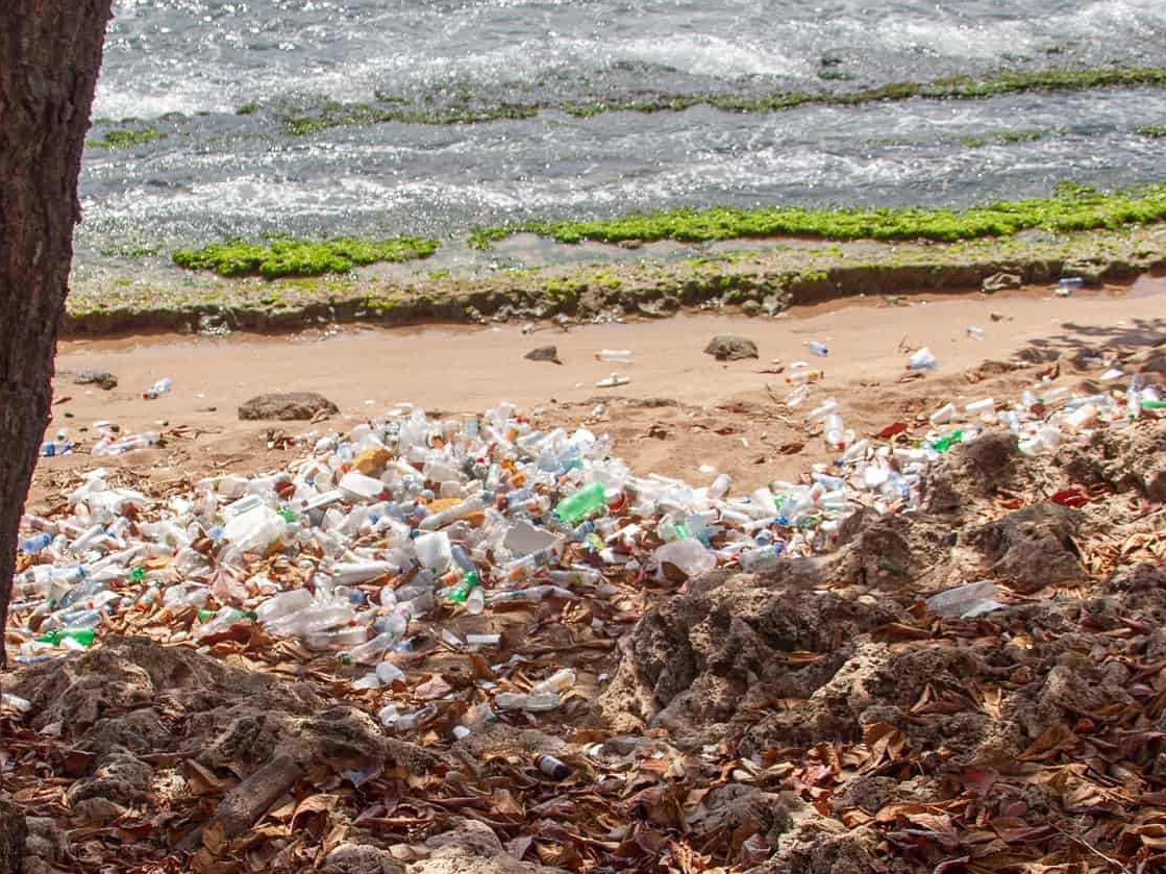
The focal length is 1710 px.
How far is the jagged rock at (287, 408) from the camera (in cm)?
652.3
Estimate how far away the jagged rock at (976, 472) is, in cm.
455.9
